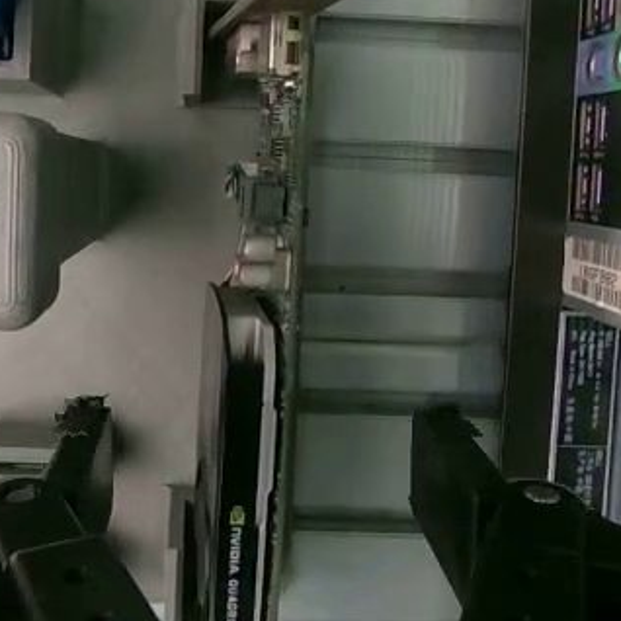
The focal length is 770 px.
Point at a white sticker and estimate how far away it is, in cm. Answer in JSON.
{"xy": [600, 270], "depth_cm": 21.1}
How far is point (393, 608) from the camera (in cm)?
25.4
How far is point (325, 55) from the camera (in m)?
0.245
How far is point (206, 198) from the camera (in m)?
0.242
